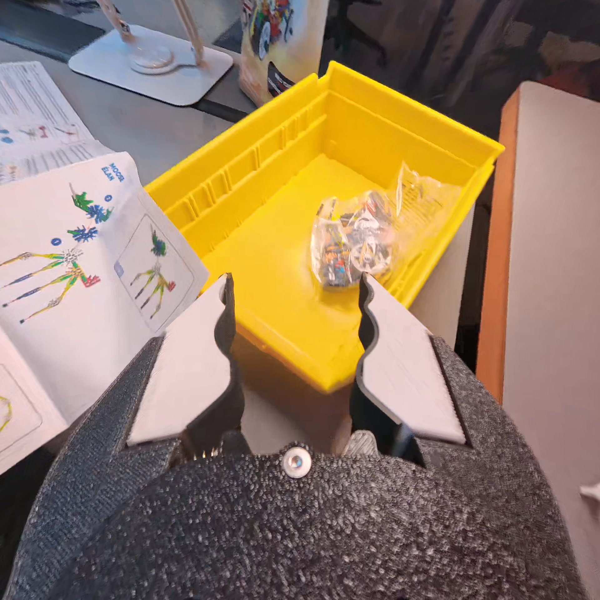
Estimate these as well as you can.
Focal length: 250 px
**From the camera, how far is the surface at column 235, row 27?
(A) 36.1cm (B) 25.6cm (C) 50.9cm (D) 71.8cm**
C

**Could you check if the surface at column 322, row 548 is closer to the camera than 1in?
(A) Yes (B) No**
B

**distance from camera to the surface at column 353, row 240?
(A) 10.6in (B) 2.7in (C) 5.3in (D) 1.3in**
A

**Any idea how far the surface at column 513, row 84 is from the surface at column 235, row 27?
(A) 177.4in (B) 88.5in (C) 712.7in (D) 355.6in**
B

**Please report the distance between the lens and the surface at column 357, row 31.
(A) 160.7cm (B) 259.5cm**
A

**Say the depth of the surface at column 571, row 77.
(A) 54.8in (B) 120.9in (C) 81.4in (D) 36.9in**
A

